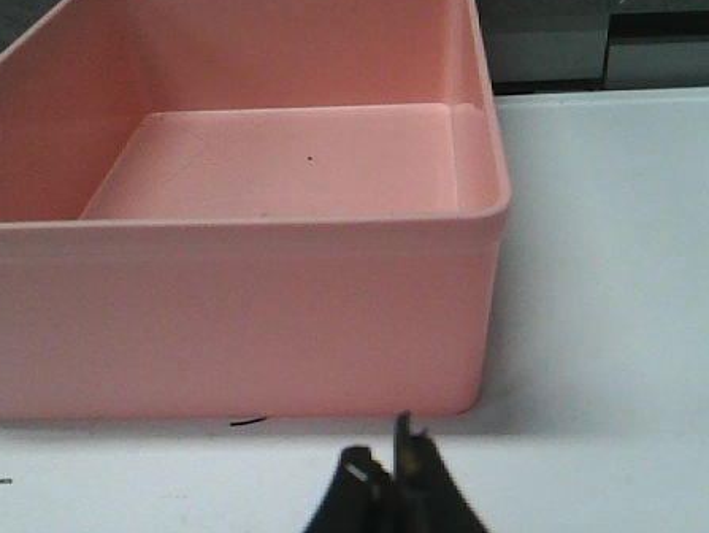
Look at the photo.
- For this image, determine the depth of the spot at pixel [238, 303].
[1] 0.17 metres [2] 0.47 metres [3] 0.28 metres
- 3
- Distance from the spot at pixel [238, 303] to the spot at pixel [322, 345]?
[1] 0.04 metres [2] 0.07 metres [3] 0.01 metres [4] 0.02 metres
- 1
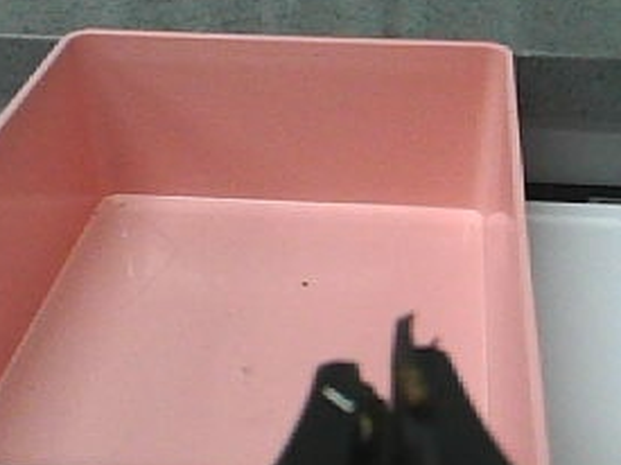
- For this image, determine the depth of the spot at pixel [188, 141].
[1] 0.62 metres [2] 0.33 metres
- 1
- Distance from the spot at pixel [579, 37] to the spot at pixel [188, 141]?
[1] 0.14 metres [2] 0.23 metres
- 2
